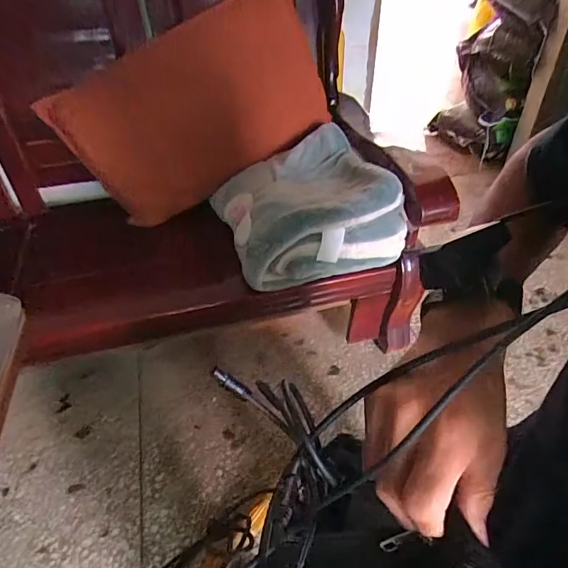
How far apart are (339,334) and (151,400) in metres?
0.574

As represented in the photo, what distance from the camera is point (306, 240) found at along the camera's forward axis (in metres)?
0.904

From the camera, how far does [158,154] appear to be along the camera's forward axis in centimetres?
139.5

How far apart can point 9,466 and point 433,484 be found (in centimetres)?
112.2

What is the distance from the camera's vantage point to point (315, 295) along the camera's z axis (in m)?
1.040

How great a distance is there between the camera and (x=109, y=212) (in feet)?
3.976

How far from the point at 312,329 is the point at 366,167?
0.546 metres

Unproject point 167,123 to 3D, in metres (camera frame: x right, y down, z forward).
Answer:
(-0.322, -0.442, 1.279)

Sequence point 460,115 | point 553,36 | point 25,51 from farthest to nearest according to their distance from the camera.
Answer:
1. point 460,115
2. point 553,36
3. point 25,51

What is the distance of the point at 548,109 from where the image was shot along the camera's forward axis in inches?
76.15

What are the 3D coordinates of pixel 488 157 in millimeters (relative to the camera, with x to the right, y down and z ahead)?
(985, -600, 2087)

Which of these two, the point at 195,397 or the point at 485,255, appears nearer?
the point at 485,255

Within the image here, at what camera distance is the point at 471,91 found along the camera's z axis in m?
2.114

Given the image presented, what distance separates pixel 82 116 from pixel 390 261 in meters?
0.959

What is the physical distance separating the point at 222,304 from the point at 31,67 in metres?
0.837

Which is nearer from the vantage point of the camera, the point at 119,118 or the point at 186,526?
the point at 186,526

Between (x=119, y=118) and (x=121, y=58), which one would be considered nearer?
(x=121, y=58)

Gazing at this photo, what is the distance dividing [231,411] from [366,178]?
66.4 cm

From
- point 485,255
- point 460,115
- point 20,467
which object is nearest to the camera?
point 485,255

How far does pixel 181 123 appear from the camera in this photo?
50.31 inches

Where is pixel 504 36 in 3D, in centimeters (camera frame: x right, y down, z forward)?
(92.4, -102.6, 185.5)

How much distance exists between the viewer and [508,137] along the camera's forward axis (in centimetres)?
205.7

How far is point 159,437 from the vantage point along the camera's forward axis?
1067mm
